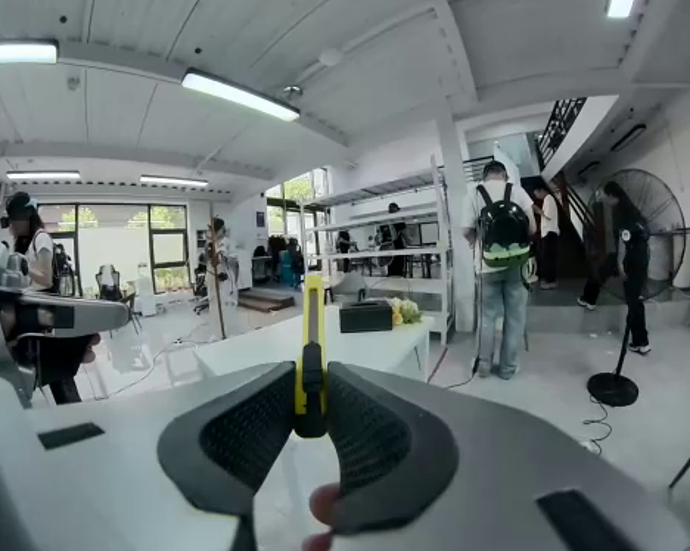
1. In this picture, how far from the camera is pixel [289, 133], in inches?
About 112.7 in.
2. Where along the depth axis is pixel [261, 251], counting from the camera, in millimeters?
Somewhere near 5872 mm.
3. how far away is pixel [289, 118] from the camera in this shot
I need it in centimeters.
Looks like 196.6 cm.
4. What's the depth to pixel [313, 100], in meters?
2.163 m or so.
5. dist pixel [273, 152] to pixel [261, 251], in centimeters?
About 306.9 cm apart.
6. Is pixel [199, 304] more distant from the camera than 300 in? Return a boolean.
false
